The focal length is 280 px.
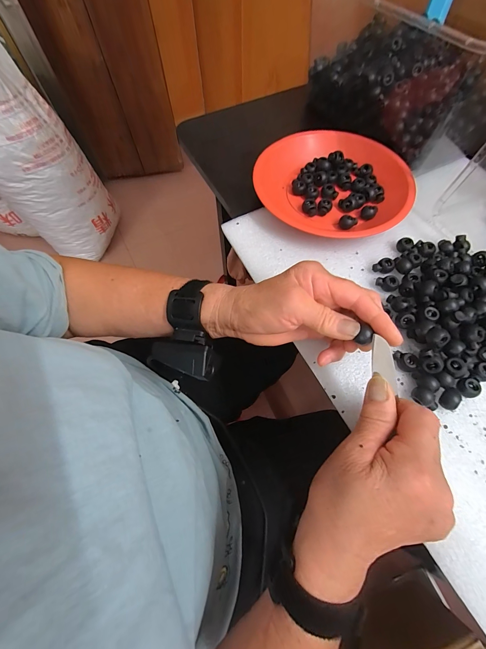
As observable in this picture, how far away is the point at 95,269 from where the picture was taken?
0.298m

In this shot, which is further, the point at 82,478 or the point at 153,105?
the point at 153,105

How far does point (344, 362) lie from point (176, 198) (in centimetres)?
153.4

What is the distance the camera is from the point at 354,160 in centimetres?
38.2

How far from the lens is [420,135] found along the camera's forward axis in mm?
355

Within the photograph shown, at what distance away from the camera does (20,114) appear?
2.526 ft

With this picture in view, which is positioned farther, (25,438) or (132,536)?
(132,536)

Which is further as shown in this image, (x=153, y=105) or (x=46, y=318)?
(x=153, y=105)

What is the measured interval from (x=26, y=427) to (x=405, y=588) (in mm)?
516

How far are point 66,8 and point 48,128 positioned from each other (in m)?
0.347

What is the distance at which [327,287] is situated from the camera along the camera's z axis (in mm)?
228

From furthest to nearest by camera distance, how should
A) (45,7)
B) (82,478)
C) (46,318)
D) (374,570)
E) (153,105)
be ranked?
(153,105) > (45,7) > (374,570) > (46,318) > (82,478)

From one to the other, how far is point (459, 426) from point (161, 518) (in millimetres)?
272

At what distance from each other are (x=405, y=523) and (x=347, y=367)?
12.7 centimetres

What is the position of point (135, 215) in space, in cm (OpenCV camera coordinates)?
(-58.7, -59.4, 150.3)

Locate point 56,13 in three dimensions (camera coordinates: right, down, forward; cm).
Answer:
(-54.9, -91.5, 81.2)

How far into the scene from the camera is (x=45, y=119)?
2.688 feet

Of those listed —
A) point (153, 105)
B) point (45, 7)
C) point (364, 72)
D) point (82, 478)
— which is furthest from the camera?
point (153, 105)

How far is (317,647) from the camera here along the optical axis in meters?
0.178

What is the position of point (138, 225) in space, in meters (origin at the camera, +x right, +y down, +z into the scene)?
(-0.573, -0.543, 1.513)

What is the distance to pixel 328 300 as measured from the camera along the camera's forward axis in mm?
237

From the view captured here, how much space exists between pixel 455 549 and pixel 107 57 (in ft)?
4.915

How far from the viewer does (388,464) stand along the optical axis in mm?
173
